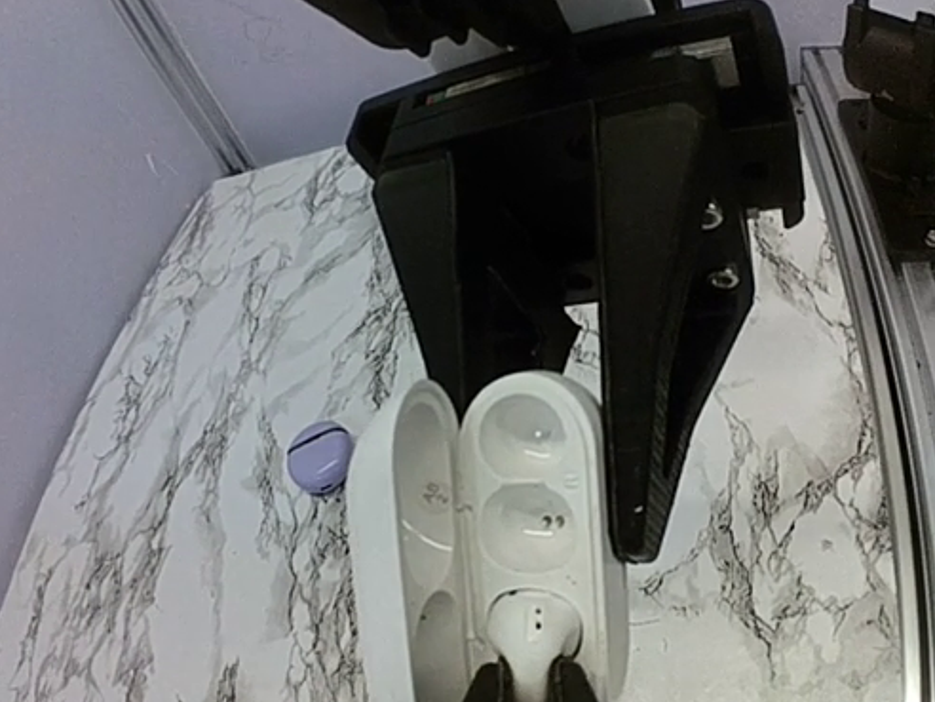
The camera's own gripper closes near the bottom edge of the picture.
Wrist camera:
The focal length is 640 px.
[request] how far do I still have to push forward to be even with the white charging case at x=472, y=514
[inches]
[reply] 0.8 in.
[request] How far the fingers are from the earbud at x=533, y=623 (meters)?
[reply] 0.012 m.
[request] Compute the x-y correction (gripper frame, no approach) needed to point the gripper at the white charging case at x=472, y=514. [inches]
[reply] Left by 0.4 in / up by 0.8 in.
